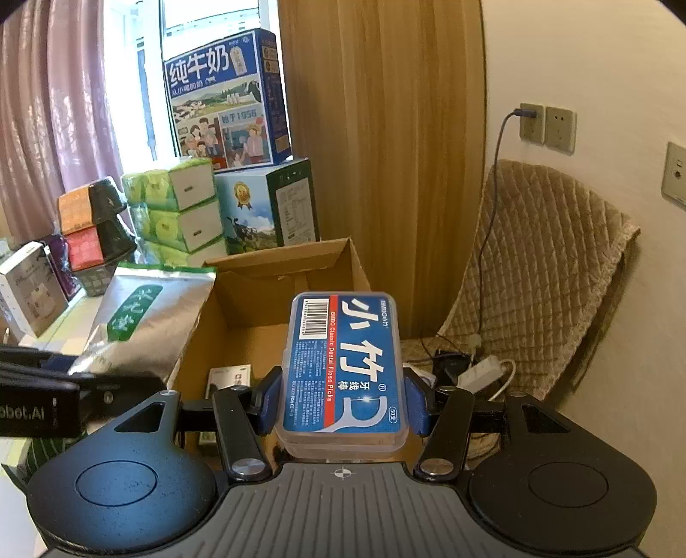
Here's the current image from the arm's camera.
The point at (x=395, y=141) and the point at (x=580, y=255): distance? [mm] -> about 477 millimeters
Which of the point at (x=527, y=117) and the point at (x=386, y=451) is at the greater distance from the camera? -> the point at (x=527, y=117)
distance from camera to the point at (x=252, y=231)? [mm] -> about 600 millimeters
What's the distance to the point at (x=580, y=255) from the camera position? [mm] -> about 438 millimeters
